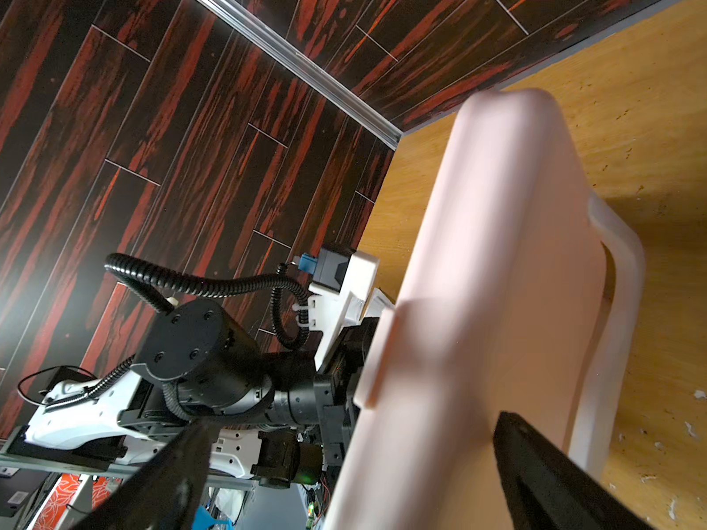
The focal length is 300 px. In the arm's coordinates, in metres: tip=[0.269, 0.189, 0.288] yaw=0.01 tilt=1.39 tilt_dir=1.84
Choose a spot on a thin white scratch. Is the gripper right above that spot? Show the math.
Thin white scratch: pixel (697, 394)
Spot straight below the gripper: (364, 435)
Error right in the picture ≈ 0.054 m
Error up in the picture ≈ 0.063 m
Picture right, in the arm's axes = (cos(yaw), sin(yaw)) = (cos(0.01), sin(0.01)) = (1.000, 0.010)
Picture up, in the arm's axes = (-sin(yaw), cos(yaw)) = (-0.010, 1.000)
Move = error right × picture right + error up × picture up = 0.054 × (1.000, 0.010) + 0.063 × (-0.010, 1.000) = (0.053, 0.064) m
Goal = tip + move = (0.269, 0.189) + (0.053, 0.064) = (0.322, 0.253) m
Distance to move = √(0.053² + 0.064²) = 0.083 m
Lined up (within 0.02 m)? 0.083 ≥ 0.02, so no
